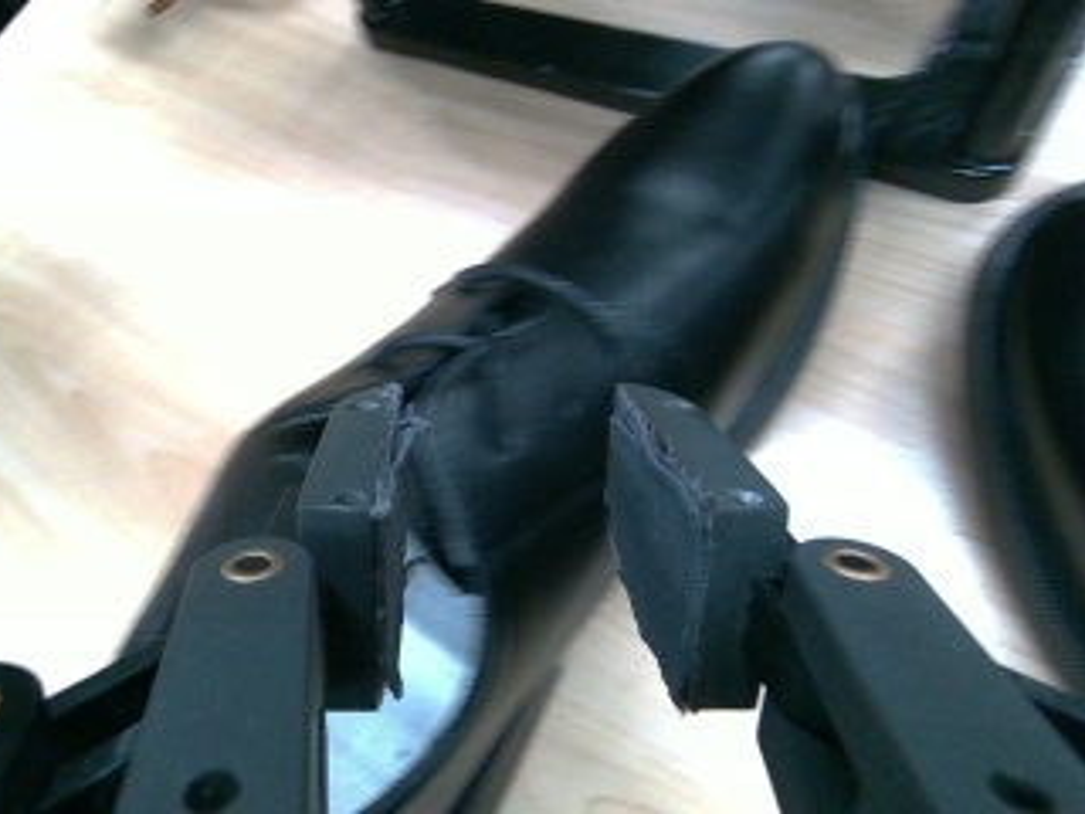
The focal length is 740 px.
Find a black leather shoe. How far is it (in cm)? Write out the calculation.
Position in the image: (1073, 296)
Edges: (1068, 191), (1068, 676)
Span in pixels = 676 - 191 = 485 px
Physical span ~ 11.6 cm
Depth = focal length * physical span / span in pixels = 740 * 11.6 / 485 = 17.7 cm
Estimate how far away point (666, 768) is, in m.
0.195
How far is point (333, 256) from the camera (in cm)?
30.1
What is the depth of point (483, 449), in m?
0.125
